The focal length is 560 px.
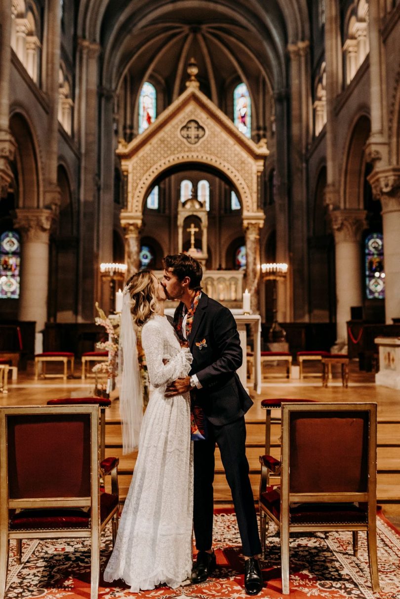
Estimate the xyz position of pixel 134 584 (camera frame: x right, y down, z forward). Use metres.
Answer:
(-0.31, 1.37, 2.68)

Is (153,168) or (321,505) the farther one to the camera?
(153,168)

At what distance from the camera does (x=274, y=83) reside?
20703 millimetres

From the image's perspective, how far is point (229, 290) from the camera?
1236 centimetres

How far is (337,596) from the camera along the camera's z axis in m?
2.64

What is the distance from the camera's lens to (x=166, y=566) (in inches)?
107

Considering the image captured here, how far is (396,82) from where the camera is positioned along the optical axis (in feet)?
33.7

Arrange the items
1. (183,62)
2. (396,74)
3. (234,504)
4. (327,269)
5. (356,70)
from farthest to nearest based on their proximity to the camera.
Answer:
(183,62), (327,269), (356,70), (396,74), (234,504)

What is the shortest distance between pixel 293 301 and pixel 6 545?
53.4 feet

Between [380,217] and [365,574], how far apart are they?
61.1 feet

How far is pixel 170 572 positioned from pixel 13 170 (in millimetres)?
15256

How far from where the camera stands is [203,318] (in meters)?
2.95

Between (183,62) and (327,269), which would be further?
(183,62)

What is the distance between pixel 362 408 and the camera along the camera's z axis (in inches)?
109

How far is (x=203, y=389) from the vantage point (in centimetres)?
294

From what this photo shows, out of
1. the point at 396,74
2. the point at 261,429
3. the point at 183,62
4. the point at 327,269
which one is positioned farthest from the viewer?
the point at 183,62

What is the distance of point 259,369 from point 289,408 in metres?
4.52

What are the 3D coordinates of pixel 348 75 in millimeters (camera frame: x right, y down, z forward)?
(3721, -5603, 13914)

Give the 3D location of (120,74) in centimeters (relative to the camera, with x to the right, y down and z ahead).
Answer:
(-321, -915, 2258)

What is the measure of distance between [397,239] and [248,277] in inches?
129

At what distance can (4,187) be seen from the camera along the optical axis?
34.9ft

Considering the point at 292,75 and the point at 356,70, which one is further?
the point at 292,75

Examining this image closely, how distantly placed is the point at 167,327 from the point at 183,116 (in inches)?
392
